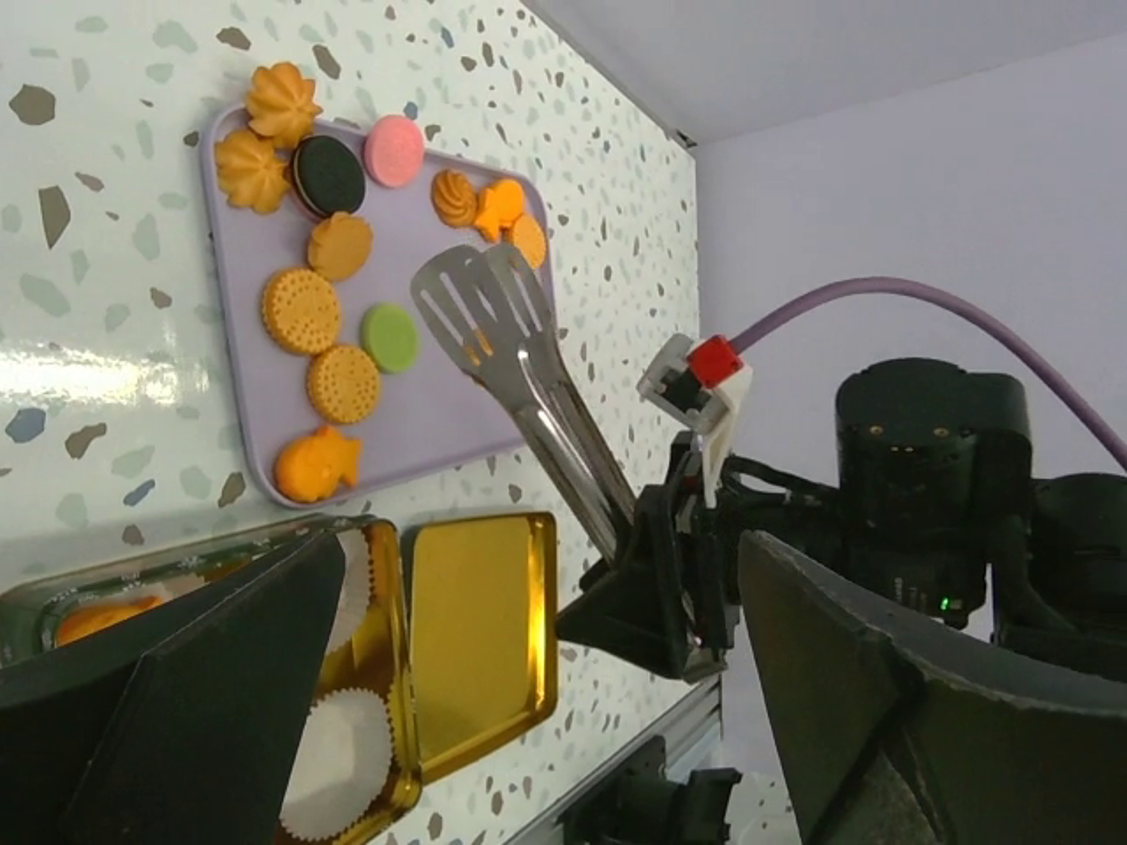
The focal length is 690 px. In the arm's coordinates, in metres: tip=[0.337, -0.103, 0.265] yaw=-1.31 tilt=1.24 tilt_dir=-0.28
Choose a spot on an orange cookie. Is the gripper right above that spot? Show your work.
Orange cookie: pixel (300, 300)
Where the gripper would land: (40, 518)
Gap right in the picture ~ 0.109 m
Gap up in the picture ~ 0.119 m
Picture right, in the arm's axes = (cos(yaw), sin(yaw)) = (cos(-1.31), sin(-1.31)) = (0.258, -0.966)
Picture up, in the arm's axes = (-sin(yaw), cos(yaw)) = (0.966, 0.258)
Move = gap right * picture right + gap up * picture up = 0.109 * (0.258, -0.966) + 0.119 * (0.966, 0.258) = (0.143, -0.075) m
Target = tip + move = (0.337, -0.103) + (0.143, -0.075) = (0.480, -0.178) m
Distance to move = sqrt(0.143**2 + (-0.075)**2) = 0.161 m
Lined up (within 0.02 m)? 0.161 >= 0.02, so no
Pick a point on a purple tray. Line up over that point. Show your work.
Purple tray: pixel (435, 421)
Where the gripper would land: (40, 518)
Gap right in the picture ~ 0.232 m
Gap up in the picture ~ 0.063 m
Picture right, in the arm's axes = (cos(yaw), sin(yaw)) = (cos(-1.31), sin(-1.31)) = (0.258, -0.966)
Picture up, in the arm's axes = (-sin(yaw), cos(yaw)) = (0.966, 0.258)
Move = gap right * picture right + gap up * picture up = 0.232 * (0.258, -0.966) + 0.063 * (0.966, 0.258) = (0.121, -0.208) m
Target = tip + move = (0.337, -0.103) + (0.121, -0.208) = (0.458, -0.311) m
Distance to move = sqrt(0.121**2 + (-0.208)**2) = 0.241 m
Lined up before the move (within 0.02 m)? 0.241 >= 0.02, so no
